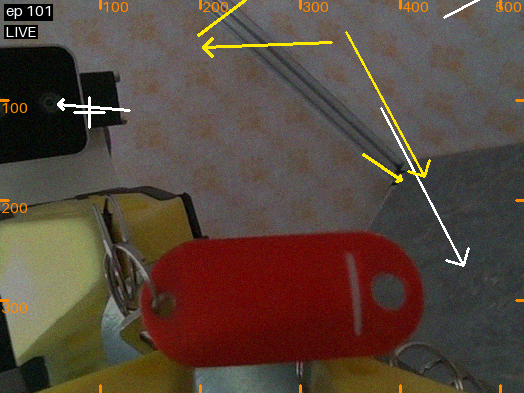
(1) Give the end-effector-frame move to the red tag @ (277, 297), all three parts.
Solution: right 3 mm; up 29 mm; back 13 mm
